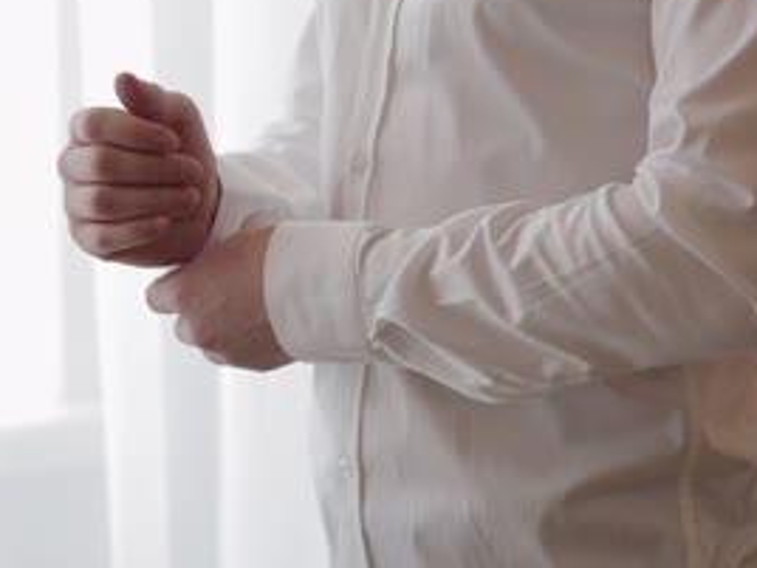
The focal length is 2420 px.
the shirt cuff at (317, 289) z distance from camera - 4.7 ft
